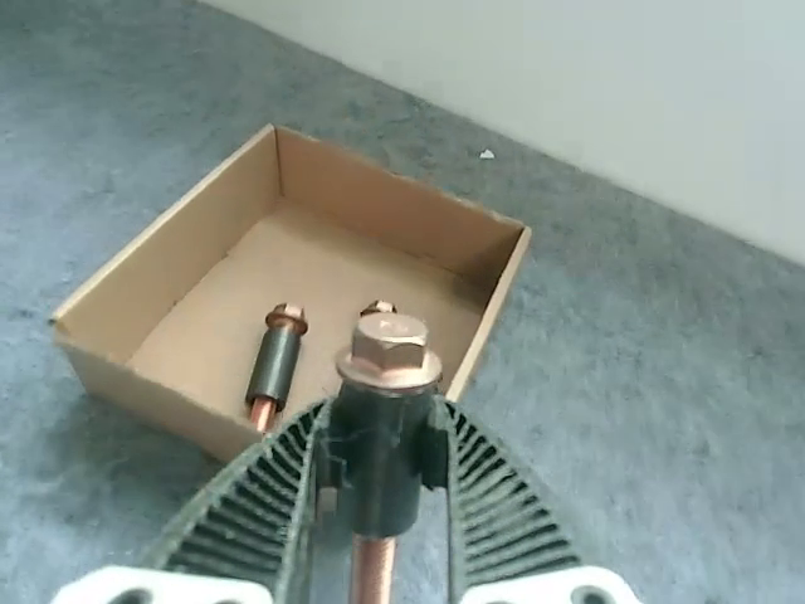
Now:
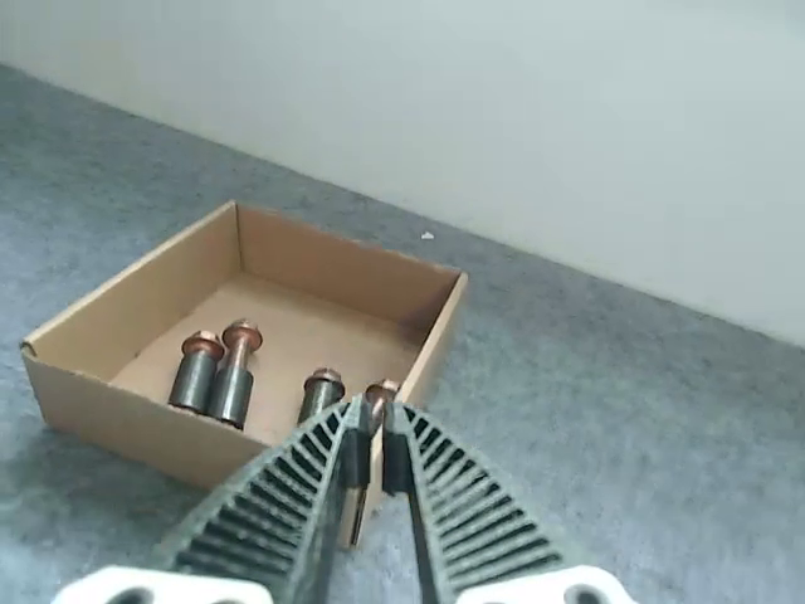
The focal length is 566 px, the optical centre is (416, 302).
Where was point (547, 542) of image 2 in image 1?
on the gripper
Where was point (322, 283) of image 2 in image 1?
[368, 224]
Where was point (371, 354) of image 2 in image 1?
[418, 310]
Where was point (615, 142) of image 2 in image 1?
[729, 62]
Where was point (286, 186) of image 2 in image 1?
[332, 86]
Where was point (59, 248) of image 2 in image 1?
[92, 168]
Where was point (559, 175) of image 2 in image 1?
[652, 95]
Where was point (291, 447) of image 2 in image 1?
on the gripper
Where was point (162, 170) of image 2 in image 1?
[198, 64]
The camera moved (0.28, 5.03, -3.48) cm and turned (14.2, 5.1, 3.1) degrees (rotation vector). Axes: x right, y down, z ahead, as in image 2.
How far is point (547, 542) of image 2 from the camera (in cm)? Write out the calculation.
In image 1: it moves with the camera, so can't triangulate
Depth by eye ≈ 8.3 cm
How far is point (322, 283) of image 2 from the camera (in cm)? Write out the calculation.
In image 1: (368, 224)
Lens distortion: small
With the camera's turn undone = (368, 224) rotated by (-14.2, -5.1, -3.1) degrees = (316, 369)
Shift in y = 369 - 283 = 86 px
Pixels from centre = 369 - 302 = 67 px
Depth = (focal length × move down - pixels from centre × move ahead) / shift = (566 × 5.03 - 67 × (-3.48)) / 86 = (2846.98 - (-233.16)) / 86 = 3080.14 / 86 = 35.8 cm
